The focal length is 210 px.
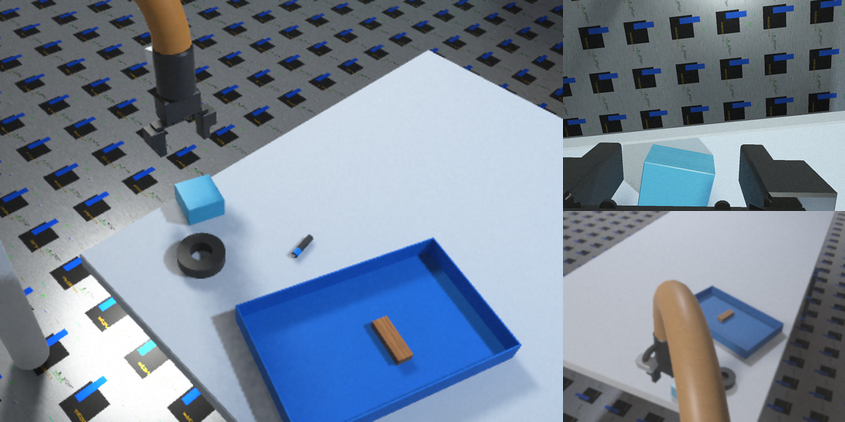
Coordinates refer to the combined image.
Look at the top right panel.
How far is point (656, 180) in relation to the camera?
0.170 metres

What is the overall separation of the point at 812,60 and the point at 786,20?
19.9 cm

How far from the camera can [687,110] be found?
3.116 feet

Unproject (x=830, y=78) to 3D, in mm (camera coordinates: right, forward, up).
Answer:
(544, 921, 119)

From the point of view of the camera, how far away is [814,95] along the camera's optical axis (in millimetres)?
940

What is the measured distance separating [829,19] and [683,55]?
607 mm

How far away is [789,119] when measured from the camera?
0.213 metres

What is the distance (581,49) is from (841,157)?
0.975 metres

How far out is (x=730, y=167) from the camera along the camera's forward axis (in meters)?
0.206

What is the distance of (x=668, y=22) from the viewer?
0.858m

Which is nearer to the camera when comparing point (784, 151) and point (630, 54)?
point (784, 151)

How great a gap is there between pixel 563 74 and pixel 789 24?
0.971 meters

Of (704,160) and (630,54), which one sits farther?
(630,54)

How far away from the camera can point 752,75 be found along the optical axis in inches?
36.02

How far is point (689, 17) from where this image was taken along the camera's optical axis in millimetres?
854

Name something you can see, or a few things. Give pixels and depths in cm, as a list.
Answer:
- box (676, 178): 17.0 cm

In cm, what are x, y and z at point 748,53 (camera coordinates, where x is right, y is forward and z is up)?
(18.4, 89.2, 21.6)

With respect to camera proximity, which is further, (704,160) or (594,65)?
(594,65)
